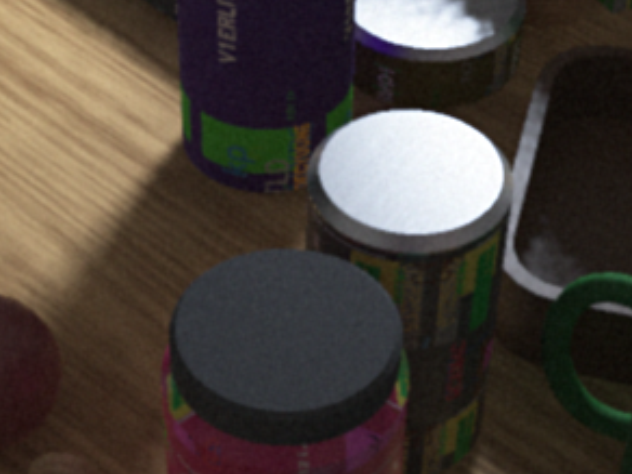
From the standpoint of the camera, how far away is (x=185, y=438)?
513mm

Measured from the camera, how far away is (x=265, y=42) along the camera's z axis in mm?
669

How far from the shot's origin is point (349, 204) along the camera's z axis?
54.9 cm

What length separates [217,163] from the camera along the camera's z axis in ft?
2.360
